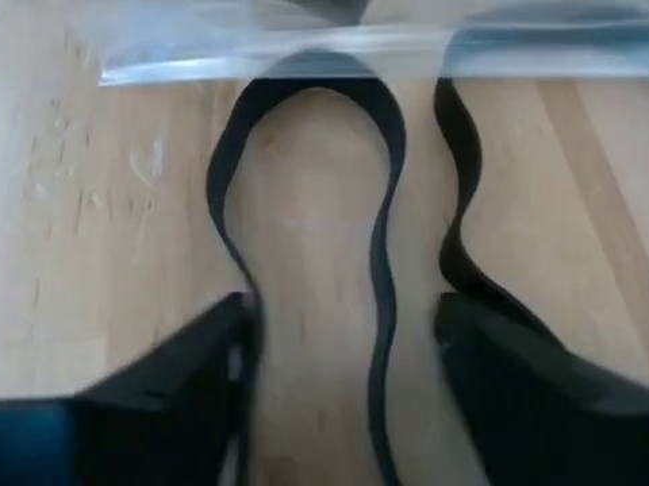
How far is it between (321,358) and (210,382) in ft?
0.110

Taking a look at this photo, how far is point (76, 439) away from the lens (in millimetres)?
36

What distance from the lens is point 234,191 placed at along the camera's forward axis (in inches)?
4.52

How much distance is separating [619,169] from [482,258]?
0.048 m

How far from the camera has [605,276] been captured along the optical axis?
0.107 metres

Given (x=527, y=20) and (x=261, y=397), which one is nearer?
(x=261, y=397)

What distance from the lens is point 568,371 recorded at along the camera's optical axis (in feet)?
0.225

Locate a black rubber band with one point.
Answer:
(386, 284)

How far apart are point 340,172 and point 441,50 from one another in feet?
0.176

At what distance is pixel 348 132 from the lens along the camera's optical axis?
0.122 metres

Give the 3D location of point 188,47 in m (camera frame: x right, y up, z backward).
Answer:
(-0.042, 0.061, -0.134)

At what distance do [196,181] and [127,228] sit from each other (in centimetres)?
2.1

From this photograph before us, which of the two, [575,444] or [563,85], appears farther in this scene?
[563,85]

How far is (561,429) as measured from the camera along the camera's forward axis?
65mm

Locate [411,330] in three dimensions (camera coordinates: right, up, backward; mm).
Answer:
(20, -20, -101)

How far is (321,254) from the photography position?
0.354ft

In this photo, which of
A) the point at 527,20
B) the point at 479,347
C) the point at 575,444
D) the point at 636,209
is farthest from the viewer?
the point at 527,20

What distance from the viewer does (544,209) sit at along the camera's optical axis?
0.113 metres
